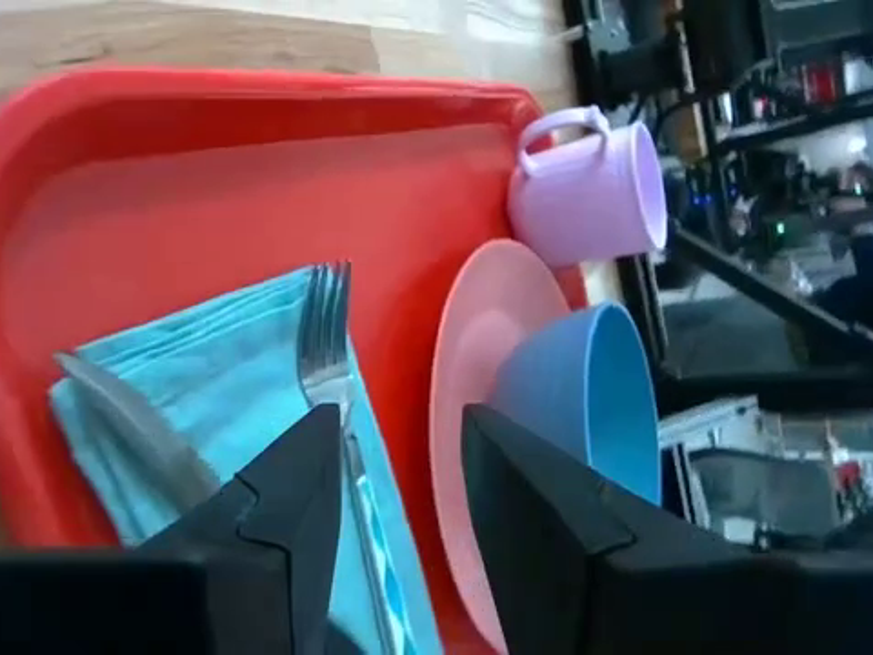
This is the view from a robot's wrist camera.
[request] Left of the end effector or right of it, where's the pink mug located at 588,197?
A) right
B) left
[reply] A
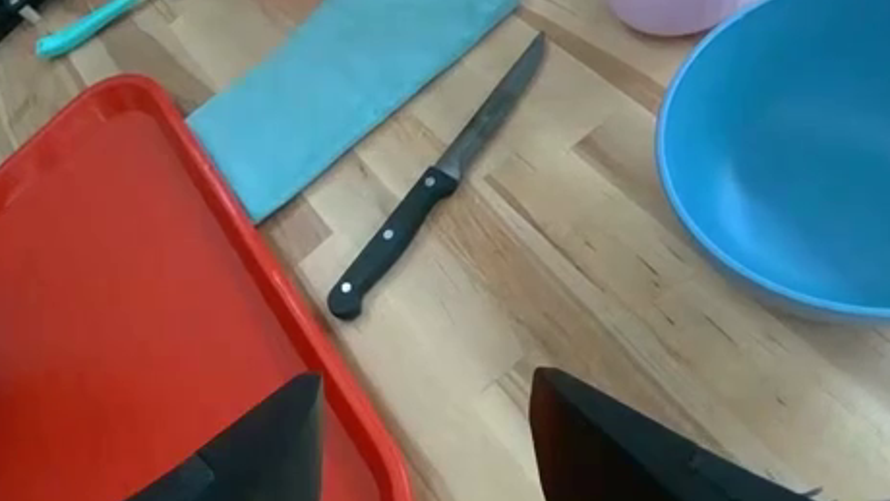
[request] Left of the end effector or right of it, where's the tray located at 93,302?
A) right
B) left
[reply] B
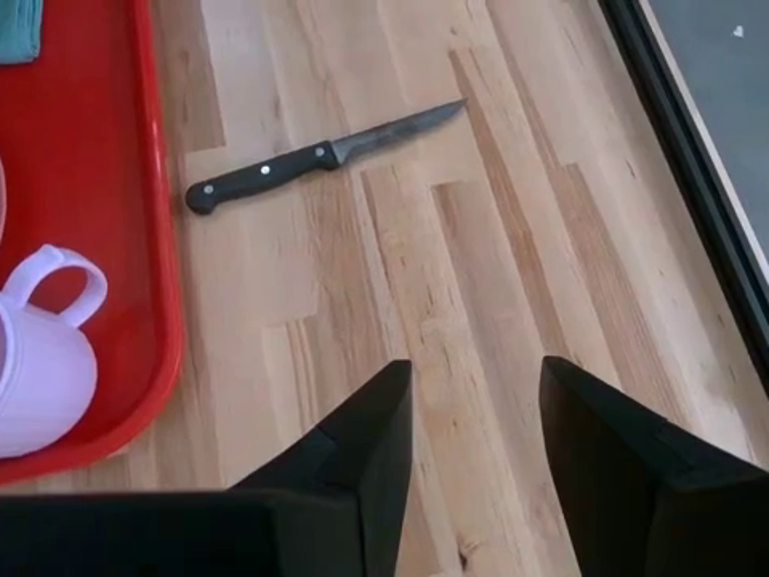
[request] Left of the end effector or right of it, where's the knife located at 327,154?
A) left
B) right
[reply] A
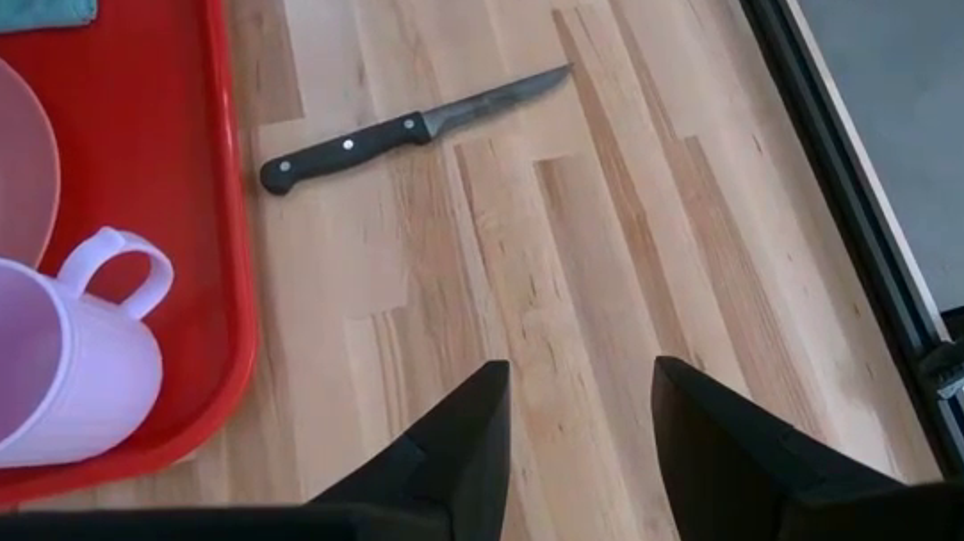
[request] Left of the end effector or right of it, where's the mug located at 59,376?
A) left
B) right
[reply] A
